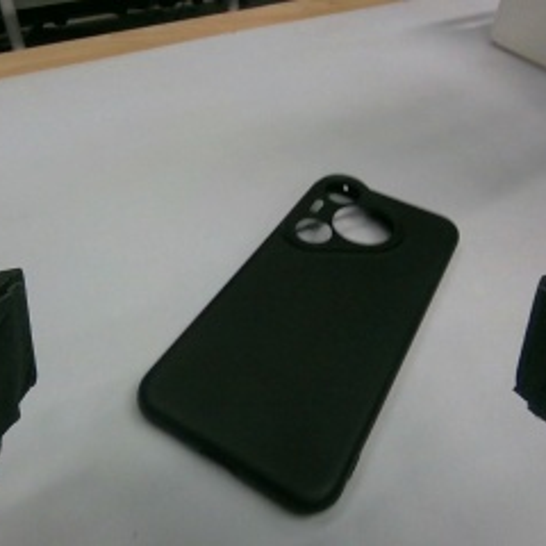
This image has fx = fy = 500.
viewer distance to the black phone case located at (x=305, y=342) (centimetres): 19.0
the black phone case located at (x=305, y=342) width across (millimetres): 76
